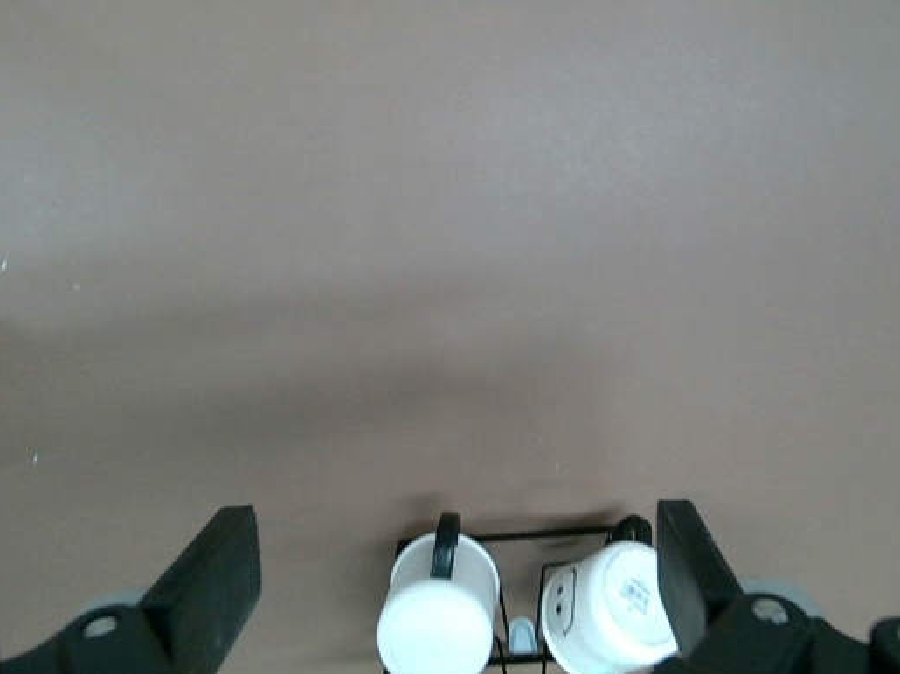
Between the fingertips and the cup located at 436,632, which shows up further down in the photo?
the cup located at 436,632
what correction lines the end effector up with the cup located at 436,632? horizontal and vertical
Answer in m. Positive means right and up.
[-0.036, -0.245]
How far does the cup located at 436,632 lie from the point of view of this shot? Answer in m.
0.494
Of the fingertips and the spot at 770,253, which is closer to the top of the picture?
the spot at 770,253
